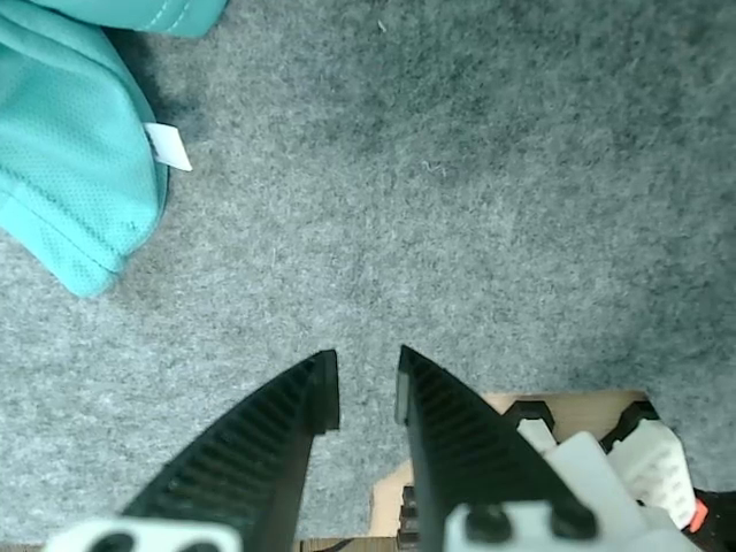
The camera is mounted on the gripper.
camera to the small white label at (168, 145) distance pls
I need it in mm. 154 millimeters
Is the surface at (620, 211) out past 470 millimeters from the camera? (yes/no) no
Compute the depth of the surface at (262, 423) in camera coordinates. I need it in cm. 10.4 centimeters
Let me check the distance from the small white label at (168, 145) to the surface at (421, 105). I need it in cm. 7.9 centimeters
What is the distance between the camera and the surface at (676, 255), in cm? 19.7 centimeters
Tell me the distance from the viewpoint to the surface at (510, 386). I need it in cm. 21.8 centimeters
